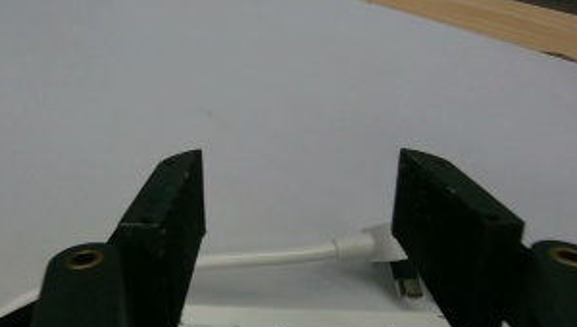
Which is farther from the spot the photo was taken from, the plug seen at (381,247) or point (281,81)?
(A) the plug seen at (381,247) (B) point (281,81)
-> (B)
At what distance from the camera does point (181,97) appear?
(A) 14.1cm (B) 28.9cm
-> (B)
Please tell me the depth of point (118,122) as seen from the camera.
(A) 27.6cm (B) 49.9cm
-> (A)
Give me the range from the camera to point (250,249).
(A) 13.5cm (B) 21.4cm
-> (B)
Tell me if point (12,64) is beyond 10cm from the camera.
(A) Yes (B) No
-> (A)
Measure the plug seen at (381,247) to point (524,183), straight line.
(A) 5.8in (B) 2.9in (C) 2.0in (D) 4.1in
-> (D)
